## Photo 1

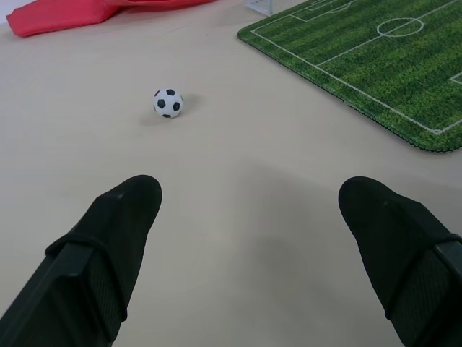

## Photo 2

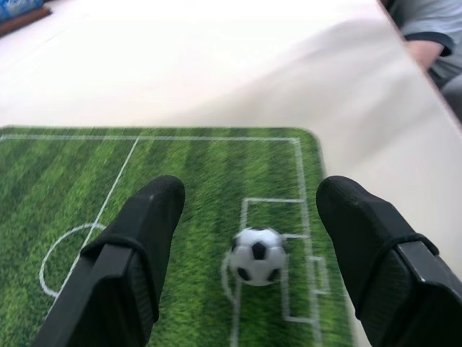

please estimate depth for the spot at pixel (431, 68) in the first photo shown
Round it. around 20 cm
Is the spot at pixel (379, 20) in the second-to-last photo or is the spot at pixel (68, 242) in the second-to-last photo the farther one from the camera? the spot at pixel (379, 20) in the second-to-last photo
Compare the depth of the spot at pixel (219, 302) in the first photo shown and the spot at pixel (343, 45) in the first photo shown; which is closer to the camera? the spot at pixel (219, 302) in the first photo shown
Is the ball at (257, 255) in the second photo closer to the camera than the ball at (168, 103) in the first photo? yep
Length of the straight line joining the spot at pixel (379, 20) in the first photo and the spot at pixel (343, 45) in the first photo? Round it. around 5 cm
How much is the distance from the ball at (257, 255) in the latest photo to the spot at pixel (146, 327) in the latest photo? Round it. around 5 cm
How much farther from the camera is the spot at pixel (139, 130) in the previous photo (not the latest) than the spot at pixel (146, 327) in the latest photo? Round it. 17 cm
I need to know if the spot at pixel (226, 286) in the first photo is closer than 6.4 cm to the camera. nope
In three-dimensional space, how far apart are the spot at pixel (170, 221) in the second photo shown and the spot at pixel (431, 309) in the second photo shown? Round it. around 8 cm
